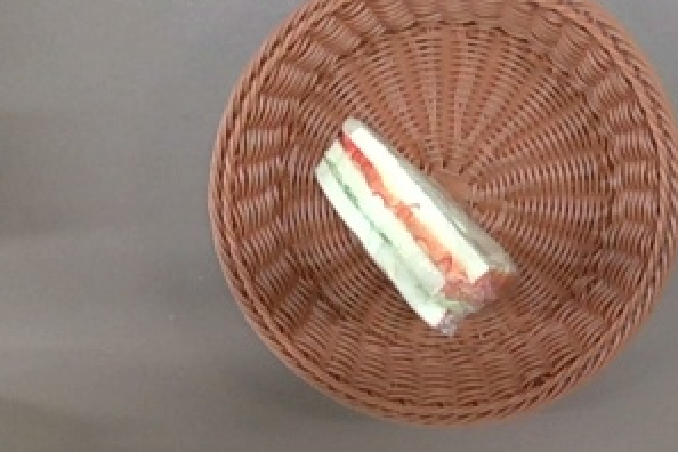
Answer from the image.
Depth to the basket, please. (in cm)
Approx. 55.1 cm.
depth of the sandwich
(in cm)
Approx. 50.8 cm.
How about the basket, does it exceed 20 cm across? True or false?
True.
